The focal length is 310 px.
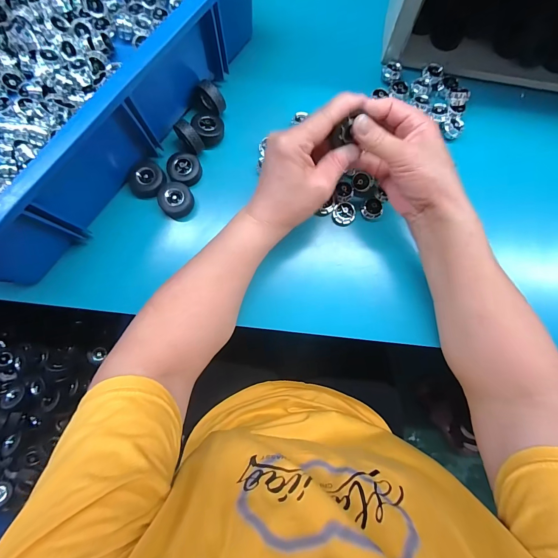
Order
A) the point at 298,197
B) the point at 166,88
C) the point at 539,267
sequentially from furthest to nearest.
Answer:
1. the point at 539,267
2. the point at 166,88
3. the point at 298,197

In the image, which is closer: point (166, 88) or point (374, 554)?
point (374, 554)

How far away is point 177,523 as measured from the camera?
206mm

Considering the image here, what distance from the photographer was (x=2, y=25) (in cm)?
35.4

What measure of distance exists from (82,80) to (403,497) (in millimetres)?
522

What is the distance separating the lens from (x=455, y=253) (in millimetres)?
278

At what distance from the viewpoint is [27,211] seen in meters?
0.267

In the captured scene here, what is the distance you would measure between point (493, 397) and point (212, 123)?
0.411 metres

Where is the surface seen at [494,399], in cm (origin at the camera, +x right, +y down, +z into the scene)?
(20.1, 11.2, 28.7)

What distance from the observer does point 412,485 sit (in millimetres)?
275

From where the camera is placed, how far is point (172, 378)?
0.297 m

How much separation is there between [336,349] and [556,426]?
365mm

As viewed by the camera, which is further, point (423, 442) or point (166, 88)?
point (423, 442)

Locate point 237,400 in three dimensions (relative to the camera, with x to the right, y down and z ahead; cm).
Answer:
(-6.2, 18.4, 47.8)

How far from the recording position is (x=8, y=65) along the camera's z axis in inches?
14.36

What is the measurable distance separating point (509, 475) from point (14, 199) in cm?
45.0

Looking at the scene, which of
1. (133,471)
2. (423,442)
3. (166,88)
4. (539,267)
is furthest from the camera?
(423,442)

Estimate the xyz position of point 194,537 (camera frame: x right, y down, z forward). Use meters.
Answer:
(-0.053, 0.162, 0.199)

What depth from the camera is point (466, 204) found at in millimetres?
270

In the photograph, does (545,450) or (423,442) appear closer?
(545,450)

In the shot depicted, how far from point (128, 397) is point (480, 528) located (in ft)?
0.930

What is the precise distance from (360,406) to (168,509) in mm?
336

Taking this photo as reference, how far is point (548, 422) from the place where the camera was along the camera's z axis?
26.4 cm
